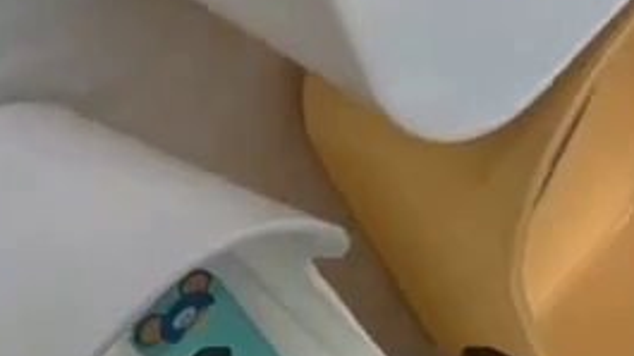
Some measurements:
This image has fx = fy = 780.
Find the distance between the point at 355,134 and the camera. 17.0 cm.
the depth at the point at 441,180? Roughly 14.5 cm.
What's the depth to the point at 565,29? Looks like 11.1 cm.
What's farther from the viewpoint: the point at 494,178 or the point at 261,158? It's the point at 261,158.
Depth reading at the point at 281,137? About 19.1 cm from the camera.
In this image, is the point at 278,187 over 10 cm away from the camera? Yep.
